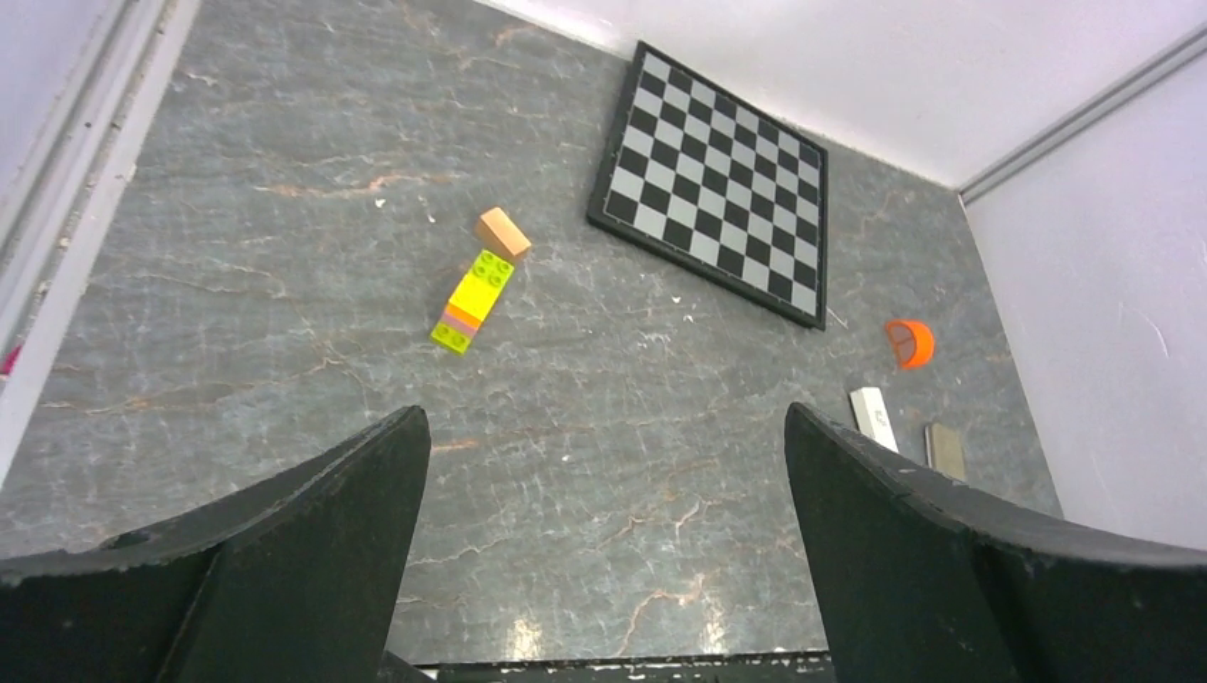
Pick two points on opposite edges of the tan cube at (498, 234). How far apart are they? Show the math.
True size ≈ 5.5 cm
Endpoints: (482, 215), (520, 258)
Size in the image = sqrt((520 - 482)^2 + (258 - 215)^2) = 57 px
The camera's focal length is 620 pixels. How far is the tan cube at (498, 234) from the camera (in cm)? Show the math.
Depth = focal length * true size / size in the image = 620 * 5.5 / 57 = 59.8 cm
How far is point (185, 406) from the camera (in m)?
0.433
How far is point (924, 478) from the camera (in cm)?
9.8
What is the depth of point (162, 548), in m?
0.072
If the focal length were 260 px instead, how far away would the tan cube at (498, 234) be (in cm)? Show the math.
Depth = focal length * true size / size in the image = 260 * 5.5 / 57 = 25.1 cm
